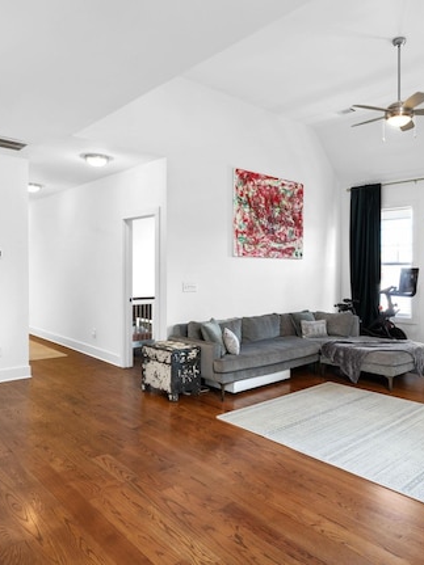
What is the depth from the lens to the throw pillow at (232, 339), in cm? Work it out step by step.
Opposite edges: (227, 327), (232, 354)
Real size across the line of sight ≈ 30.3 cm
Size in pixels = √((232 − 227)² + (354 − 327)²) = 27 px
Focal length ≈ 430 px
Distance = focal length × real size ÷ size in pixels = 430 × 30.3 ÷ 27 = 482.6 cm
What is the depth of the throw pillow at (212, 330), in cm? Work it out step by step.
Opposite edges: (213, 319), (213, 343)
Real size across the line of sight ≈ 26.7 cm
Size in pixels = 343 − 319 = 24 px
Distance = focal length × real size ÷ size in pixels = 430 × 26.7 ÷ 24 = 478.4 cm
